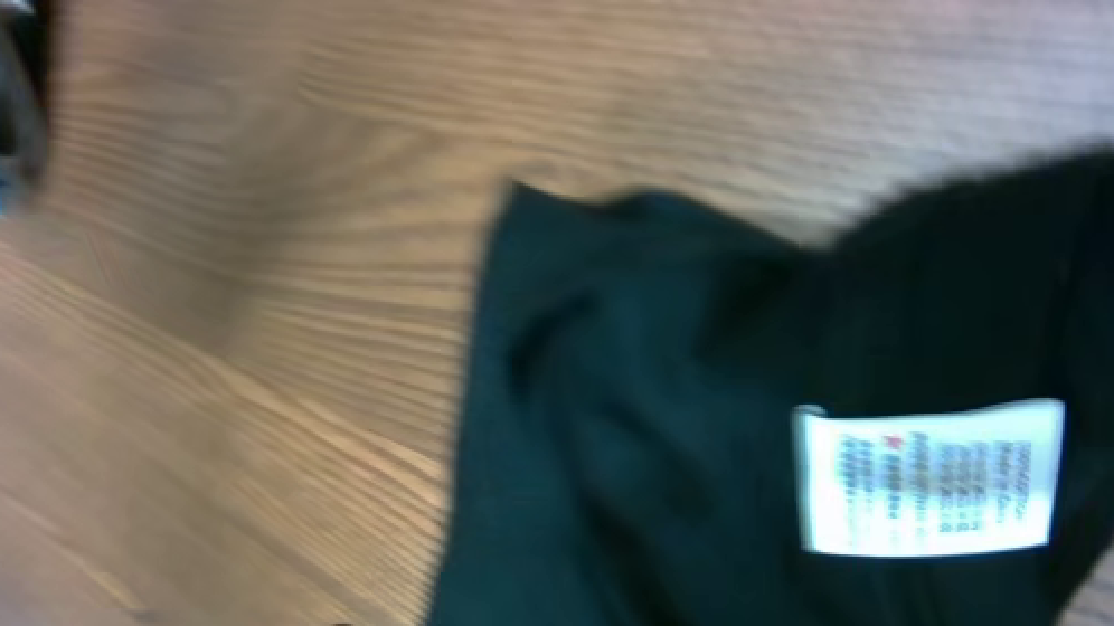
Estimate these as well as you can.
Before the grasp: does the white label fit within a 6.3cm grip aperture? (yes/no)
yes
